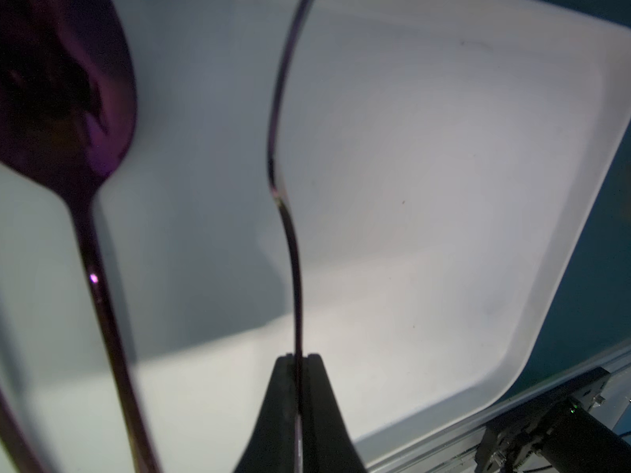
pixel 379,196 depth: 12 centimetres
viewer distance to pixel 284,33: 8 centimetres
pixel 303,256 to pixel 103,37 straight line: 9 centimetres
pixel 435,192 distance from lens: 13 centimetres
